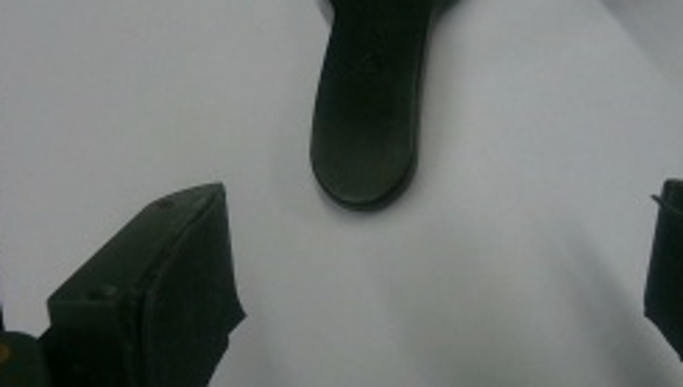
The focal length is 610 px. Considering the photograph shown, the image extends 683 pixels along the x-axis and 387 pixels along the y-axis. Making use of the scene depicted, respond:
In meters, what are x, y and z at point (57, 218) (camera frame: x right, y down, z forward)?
(-0.078, 0.007, 0.175)

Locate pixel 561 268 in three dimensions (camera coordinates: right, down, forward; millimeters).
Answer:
(47, 16, 125)

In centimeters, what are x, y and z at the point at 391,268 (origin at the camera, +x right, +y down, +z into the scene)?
(1.2, 1.7, 13.7)

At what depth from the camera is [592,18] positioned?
0.149 m

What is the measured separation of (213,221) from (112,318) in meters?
0.027

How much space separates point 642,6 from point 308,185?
94 millimetres

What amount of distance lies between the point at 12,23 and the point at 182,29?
0.070 m

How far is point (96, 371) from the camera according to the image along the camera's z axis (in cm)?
6.9

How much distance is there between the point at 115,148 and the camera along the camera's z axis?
18.0cm

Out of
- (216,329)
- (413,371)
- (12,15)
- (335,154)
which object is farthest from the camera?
(12,15)

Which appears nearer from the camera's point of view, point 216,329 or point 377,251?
point 216,329

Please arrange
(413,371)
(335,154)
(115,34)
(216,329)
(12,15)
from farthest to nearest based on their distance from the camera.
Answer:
(12,15) > (115,34) > (335,154) > (413,371) > (216,329)

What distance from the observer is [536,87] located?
14.5 cm

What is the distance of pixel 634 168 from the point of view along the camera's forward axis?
0.423 feet

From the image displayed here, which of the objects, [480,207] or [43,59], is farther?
[43,59]

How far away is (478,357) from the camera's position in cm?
12.2

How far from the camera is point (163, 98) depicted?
182 millimetres

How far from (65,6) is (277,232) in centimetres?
12.3

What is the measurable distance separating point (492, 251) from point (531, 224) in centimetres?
1.1

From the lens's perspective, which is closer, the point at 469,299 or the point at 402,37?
the point at 469,299

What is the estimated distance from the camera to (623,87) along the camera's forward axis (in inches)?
5.43

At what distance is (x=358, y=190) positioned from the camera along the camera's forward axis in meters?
0.141

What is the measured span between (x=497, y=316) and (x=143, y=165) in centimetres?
10.5
